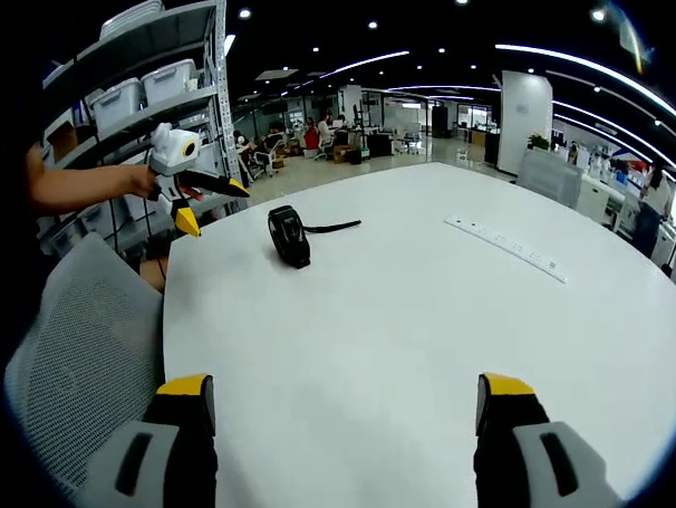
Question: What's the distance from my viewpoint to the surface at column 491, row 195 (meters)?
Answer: 0.624m

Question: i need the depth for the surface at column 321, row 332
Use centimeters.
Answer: 26.4cm

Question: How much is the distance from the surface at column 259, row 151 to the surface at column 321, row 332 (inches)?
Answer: 188.0in

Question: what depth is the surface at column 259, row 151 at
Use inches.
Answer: 166.6in

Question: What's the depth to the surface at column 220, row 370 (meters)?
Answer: 0.222m

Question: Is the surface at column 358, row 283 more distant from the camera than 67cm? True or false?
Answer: false

